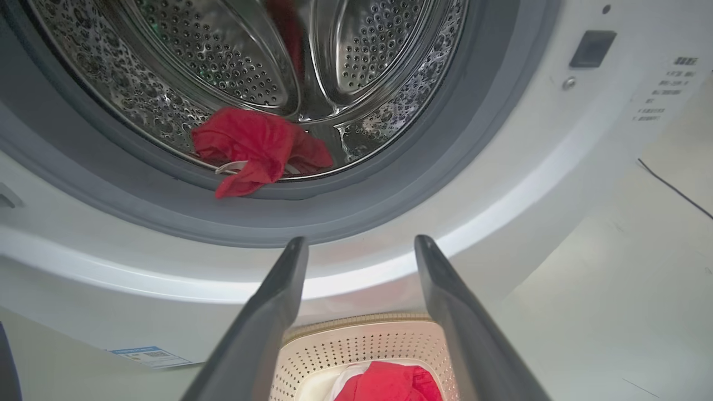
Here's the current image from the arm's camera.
Operator: For the log: distance between pixel 567,210 and pixel 392,60 in m? Tell me briefly.
Robot: 0.374 meters
Operator: Is pixel 567,210 out past 0.5 meters from the camera? Return a boolean.
Robot: false
Operator: Pixel 296,361 and pixel 462,130: which of them is farther from the lens? Tell me briefly.
Robot: Pixel 296,361 is further away.
Operator: When you look at this picture and think about how far things are from the camera, which would you say is nearer, pixel 98,363 or pixel 191,248? Tell me briefly.
Robot: Pixel 191,248 is in front.
Operator: How far does pixel 370,93 lie from the point of view of this shot in m? Tell me briefly.
Robot: The depth is 0.499 meters.
Operator: How far does the camera sit from pixel 392,60 in m? Tell me briefly.
Robot: About 0.468 meters.
